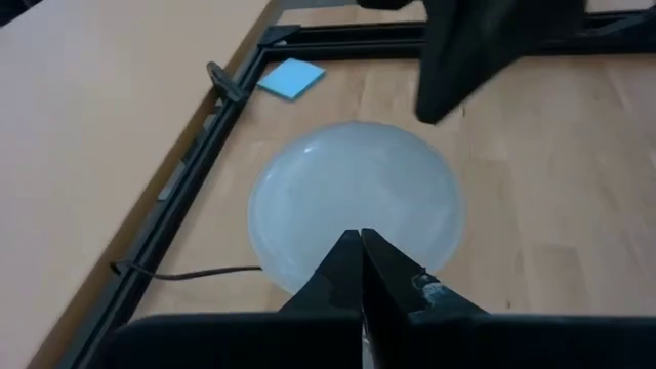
[request] What's the distance between the spot at x=165, y=26 and the spot at x=395, y=45? (Unit: metres) Just the number.
[reply] 0.466
[request] What's the distance between the spot at x=621, y=278 and the spot at x=98, y=148? (Unit: metres) Just the number.
[reply] 0.581
[request] What's the distance between the spot at x=440, y=273 and the spot at x=107, y=54? (Unit: metres) Just the number.
[reply] 0.682
[request] What's the camera depth reading for the spot at x=165, y=26? (Unit: metres) Just the number.
[reply] 0.644
[request] Give me the depth of the spot at x=98, y=148. (Unit: metres) Just the number.
[reply] 0.442
[request] Camera distance of the spot at x=532, y=86? (Unit: metres) Just the number.
[reply] 0.396
[request] Depth reading at the spot at x=440, y=273? (Unit: metres) Just the number.
[reply] 0.277
